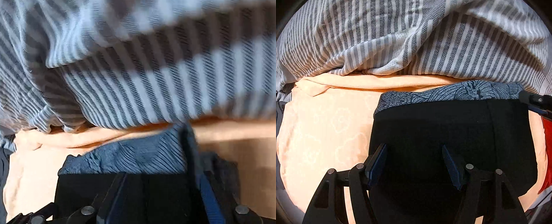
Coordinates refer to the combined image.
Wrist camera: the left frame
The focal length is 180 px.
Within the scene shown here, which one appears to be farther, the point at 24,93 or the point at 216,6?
the point at 24,93

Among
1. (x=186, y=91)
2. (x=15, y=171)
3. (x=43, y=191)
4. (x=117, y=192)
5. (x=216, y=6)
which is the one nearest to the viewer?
(x=216, y=6)

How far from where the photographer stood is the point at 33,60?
152 mm

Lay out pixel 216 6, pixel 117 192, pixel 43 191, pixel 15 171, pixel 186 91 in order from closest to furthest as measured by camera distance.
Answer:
1. pixel 216 6
2. pixel 117 192
3. pixel 186 91
4. pixel 43 191
5. pixel 15 171

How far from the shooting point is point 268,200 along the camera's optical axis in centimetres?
13.0

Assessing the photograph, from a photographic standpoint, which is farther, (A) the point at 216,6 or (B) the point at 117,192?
(B) the point at 117,192

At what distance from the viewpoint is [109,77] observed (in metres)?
0.154

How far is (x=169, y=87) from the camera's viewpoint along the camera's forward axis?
13.7 cm

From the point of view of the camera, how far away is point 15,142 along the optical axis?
0.502 meters

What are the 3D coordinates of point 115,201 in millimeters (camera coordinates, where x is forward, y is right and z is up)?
(80, -12, -43)

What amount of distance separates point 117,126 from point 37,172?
0.310m

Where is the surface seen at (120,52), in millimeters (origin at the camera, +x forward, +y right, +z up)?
(125, -13, 43)

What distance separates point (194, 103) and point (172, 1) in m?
0.087

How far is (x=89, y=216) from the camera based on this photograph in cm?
6.9

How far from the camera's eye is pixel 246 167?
156 mm

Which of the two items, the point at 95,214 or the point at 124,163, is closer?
the point at 95,214

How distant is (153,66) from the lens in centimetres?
12.6

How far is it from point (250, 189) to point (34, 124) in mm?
370

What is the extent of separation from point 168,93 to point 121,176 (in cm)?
7.4

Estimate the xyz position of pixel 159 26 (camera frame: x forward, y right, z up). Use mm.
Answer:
(85, 9, 44)

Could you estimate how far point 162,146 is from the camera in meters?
0.128

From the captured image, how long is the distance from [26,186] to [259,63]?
0.541 meters

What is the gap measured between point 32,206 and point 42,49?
0.401 meters
